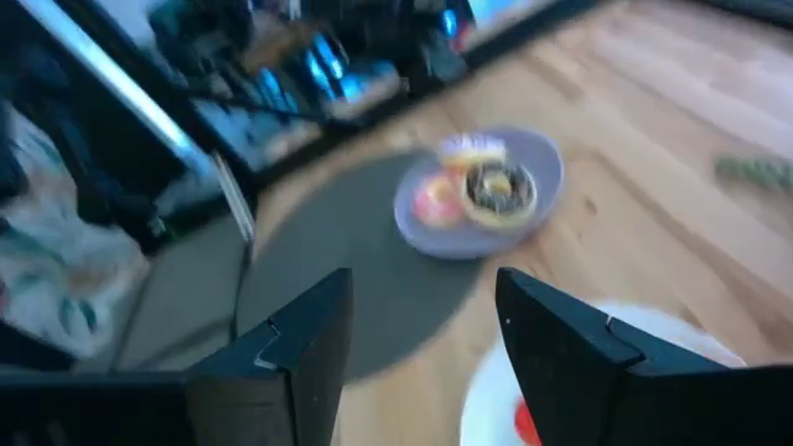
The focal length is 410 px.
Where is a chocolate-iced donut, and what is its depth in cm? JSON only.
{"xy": [499, 191], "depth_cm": 41.5}
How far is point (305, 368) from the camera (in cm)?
6.4
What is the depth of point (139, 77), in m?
0.59
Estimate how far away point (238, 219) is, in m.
0.69
